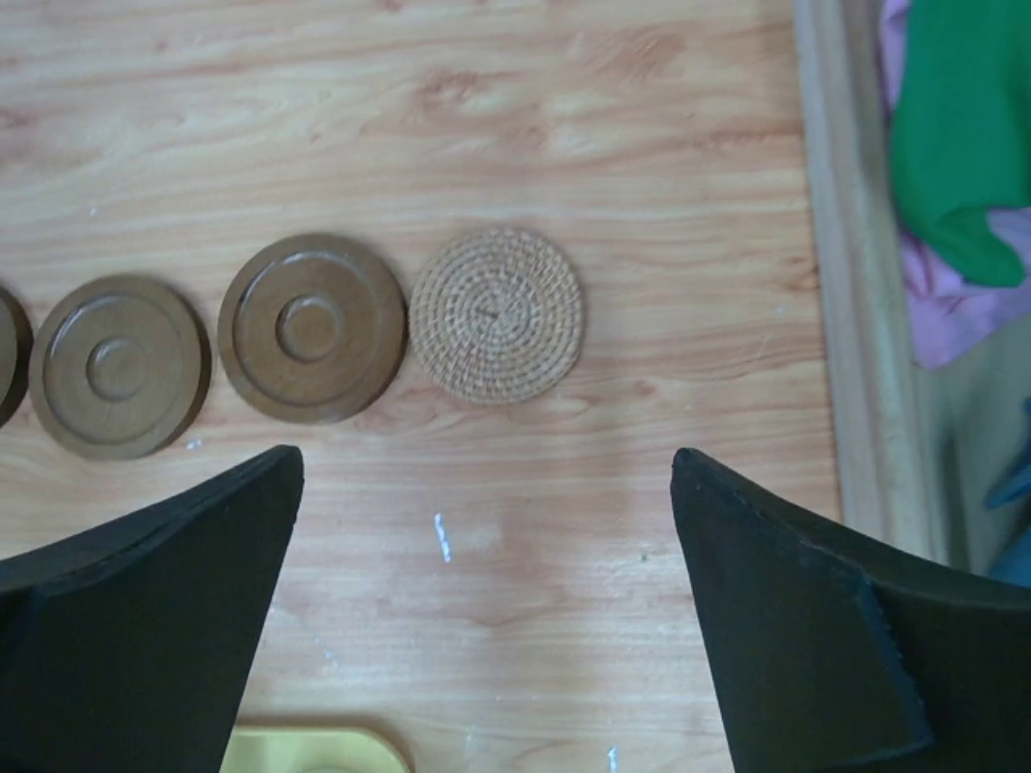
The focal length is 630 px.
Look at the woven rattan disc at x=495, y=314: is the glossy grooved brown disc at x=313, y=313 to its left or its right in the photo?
left

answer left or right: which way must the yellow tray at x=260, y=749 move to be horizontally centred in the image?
right

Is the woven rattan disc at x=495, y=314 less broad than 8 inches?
yes

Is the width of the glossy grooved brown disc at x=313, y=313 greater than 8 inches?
no

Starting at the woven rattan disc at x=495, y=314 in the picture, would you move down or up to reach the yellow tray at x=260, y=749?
down

